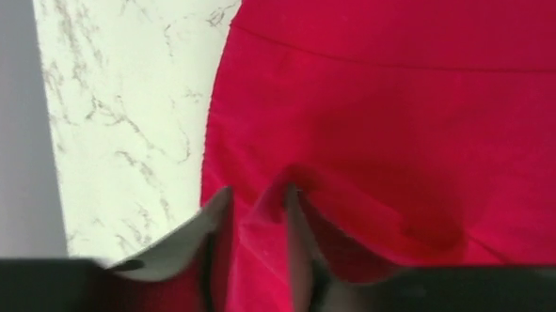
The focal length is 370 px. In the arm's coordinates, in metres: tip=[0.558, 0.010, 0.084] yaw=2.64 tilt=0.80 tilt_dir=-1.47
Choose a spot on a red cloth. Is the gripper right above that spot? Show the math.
Red cloth: at (388, 78)
Where the gripper would land: (309, 162)
Gap right in the picture ≈ 0.036 m
Gap up in the picture ≈ 0.044 m
Picture right, in the arm's axes = (cos(yaw), sin(yaw)) = (cos(2.64), sin(2.64)) = (-0.877, 0.481)
Picture up, in the arm's axes = (-sin(yaw), cos(yaw)) = (-0.481, -0.877)
Move = gap right · picture right + gap up · picture up = 0.036 · (-0.877, 0.481) + 0.044 · (-0.481, -0.877) = (-0.053, -0.021) m
Goal = tip + move = (0.558, 0.010) + (-0.053, -0.021) = (0.505, -0.011) m
Length of the move = √((-0.053)² + (-0.021)²) = 0.057 m
Lined up (within 0.02 m)? 0.057 ≥ 0.02, so no
